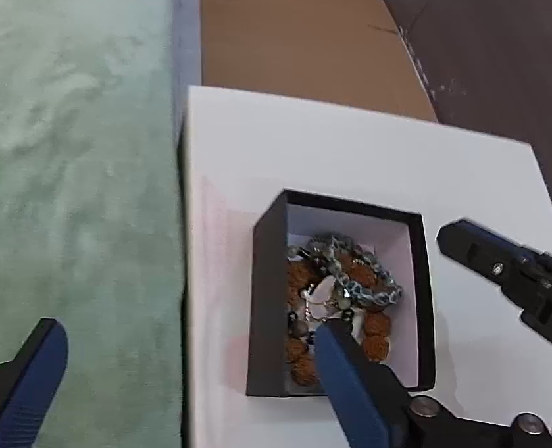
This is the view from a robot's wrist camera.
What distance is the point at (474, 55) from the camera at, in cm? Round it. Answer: 93 cm
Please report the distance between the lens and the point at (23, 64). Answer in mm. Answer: 270 mm
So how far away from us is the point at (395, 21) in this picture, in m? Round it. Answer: 1.24 m
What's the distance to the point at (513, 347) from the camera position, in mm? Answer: 326 mm
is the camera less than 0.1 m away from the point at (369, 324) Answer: no
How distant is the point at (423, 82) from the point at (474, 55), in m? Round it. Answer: 0.23 m
